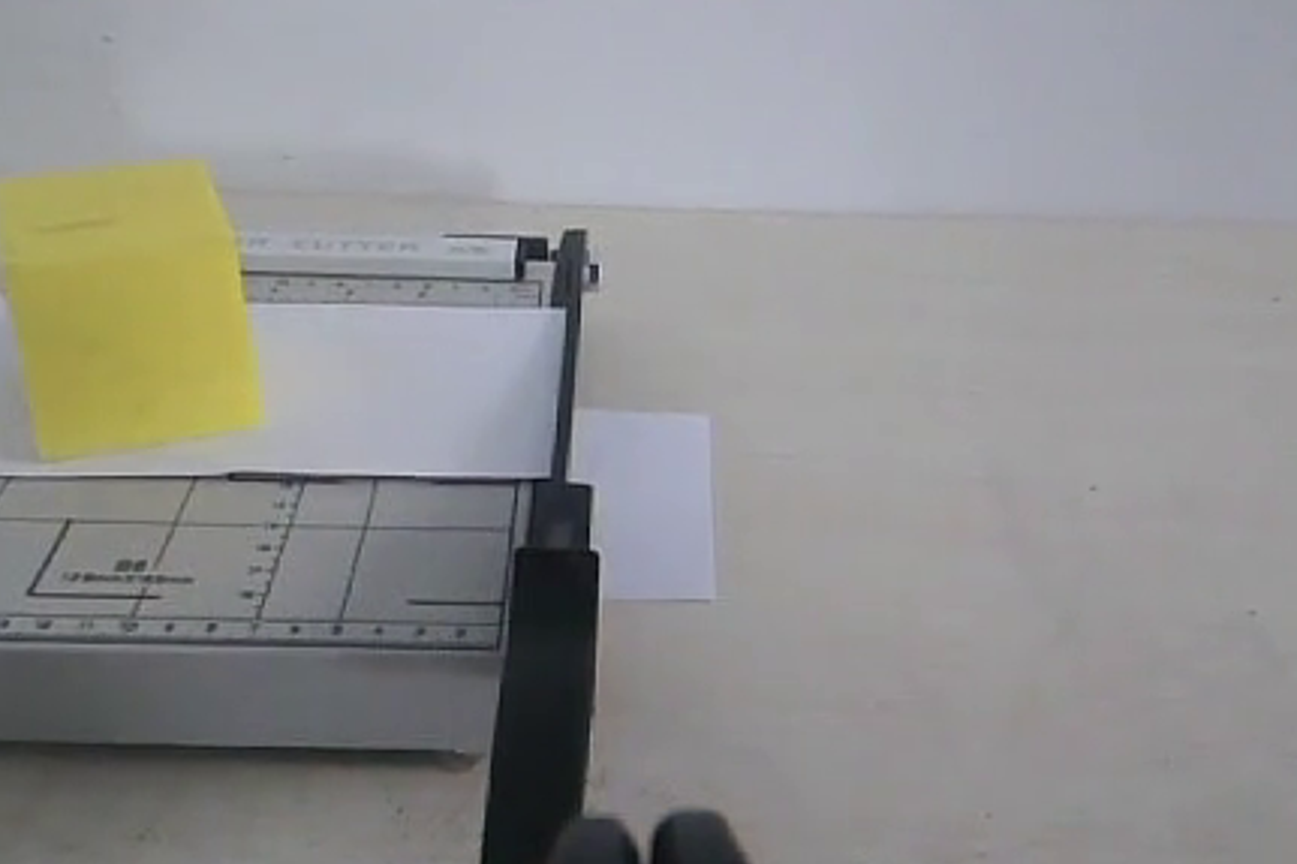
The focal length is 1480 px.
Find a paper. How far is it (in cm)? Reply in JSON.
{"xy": [377, 389], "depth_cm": 46.0}
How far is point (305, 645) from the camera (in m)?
0.361
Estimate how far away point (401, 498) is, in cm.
41.3
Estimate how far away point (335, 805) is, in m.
0.369
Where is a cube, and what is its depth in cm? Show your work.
Pixel: (118, 257)
Endpoints: (102, 170), (153, 445)
Size in the image = sqrt((153 - 102)^2 + (445 - 170)^2) = 280 px
Real size ≈ 8.3 cm
Depth = focal length * real size / size in the image = 1480 * 8.3 / 280 = 43.9 cm
